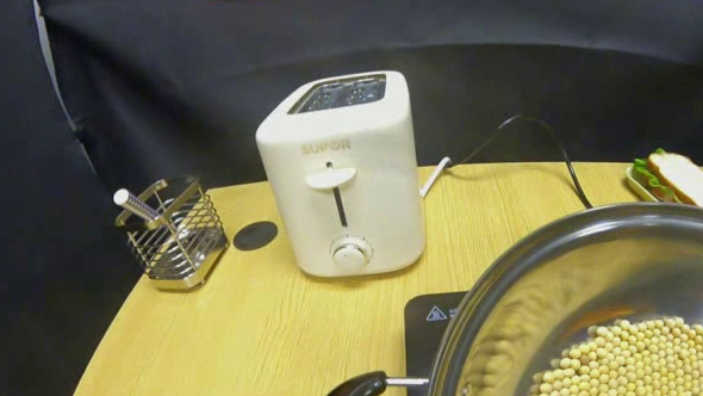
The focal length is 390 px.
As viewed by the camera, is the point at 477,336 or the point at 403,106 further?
the point at 403,106

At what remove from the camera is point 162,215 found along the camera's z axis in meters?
0.315

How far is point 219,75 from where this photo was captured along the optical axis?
0.534 m

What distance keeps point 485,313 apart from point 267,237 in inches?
12.47

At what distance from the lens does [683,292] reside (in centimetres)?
16.3

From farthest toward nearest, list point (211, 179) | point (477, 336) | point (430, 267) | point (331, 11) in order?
point (211, 179)
point (331, 11)
point (430, 267)
point (477, 336)

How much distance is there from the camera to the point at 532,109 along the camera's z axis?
20.73 inches

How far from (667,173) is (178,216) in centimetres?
57.1

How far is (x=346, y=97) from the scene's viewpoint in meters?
0.339

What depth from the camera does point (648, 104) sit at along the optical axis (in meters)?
0.484

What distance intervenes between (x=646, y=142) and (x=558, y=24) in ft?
0.926

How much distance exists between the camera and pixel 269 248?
39.8cm

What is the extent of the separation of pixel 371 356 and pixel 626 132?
1.913ft

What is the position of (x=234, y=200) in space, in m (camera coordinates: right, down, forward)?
(-0.166, 0.000, 0.522)

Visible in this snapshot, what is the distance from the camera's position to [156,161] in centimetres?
60.9

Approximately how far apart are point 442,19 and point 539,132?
247mm

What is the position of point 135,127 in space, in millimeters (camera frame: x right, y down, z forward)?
(-372, -155, 574)

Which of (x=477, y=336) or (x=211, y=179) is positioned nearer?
(x=477, y=336)

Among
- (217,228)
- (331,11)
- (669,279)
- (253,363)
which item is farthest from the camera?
(331,11)

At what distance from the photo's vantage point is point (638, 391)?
5.29 inches

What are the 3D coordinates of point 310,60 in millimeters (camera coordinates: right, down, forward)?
(-64, -229, 522)

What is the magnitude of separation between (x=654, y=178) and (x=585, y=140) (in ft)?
0.603

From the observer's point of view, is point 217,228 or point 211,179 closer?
point 217,228
